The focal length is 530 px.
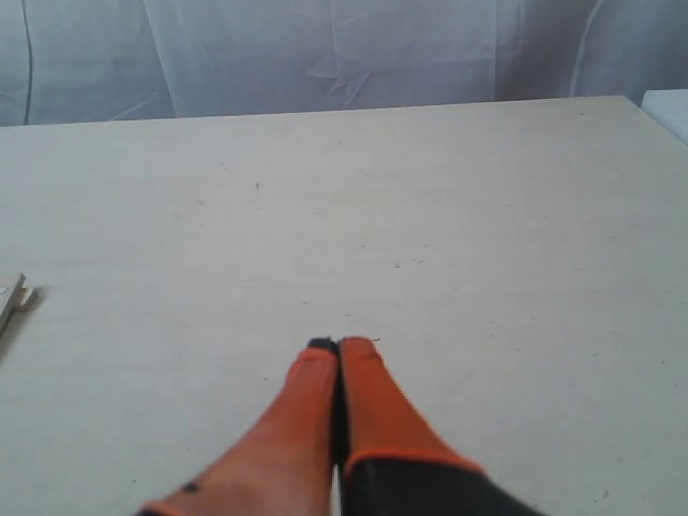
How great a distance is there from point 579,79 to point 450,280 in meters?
0.50

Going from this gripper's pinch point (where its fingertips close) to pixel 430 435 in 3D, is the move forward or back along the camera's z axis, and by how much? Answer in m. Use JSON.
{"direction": "back", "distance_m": 0.040}

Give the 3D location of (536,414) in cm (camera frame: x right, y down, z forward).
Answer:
(11.2, 10.3, 30.7)

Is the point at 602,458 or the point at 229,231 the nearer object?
the point at 602,458

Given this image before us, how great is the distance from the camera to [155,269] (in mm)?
427

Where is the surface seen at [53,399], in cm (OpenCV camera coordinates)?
(-17.8, 10.1, 33.0)

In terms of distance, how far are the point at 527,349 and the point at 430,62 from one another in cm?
50.5

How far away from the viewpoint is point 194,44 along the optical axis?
0.74 m

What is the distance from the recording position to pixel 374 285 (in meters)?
0.40

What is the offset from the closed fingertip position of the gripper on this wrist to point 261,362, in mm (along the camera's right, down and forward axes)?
(-52, 51, 225)

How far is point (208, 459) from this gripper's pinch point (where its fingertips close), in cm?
21.0

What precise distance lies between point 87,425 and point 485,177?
0.39 metres

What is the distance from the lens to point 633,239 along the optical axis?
16.91 inches

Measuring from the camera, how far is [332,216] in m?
0.47

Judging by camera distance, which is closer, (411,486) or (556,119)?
(411,486)

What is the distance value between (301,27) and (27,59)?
392mm

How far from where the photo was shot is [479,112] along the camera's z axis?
2.098 feet

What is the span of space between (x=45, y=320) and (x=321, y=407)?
0.37m

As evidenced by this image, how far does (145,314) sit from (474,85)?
564 millimetres

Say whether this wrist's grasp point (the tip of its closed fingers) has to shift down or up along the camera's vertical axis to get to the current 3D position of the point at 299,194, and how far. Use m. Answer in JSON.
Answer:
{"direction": "up", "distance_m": 0.072}

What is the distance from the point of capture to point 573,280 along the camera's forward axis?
39.5 cm

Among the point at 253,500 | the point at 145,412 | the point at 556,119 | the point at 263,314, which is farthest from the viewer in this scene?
the point at 556,119

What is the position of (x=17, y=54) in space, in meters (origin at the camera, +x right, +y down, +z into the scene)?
(-0.455, -0.254, 0.749)

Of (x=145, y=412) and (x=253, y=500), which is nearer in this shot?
(x=253, y=500)

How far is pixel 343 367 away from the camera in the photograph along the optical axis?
0.10 metres

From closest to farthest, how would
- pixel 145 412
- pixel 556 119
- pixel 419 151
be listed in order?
1. pixel 145 412
2. pixel 419 151
3. pixel 556 119

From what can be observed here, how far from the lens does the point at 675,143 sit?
555 mm
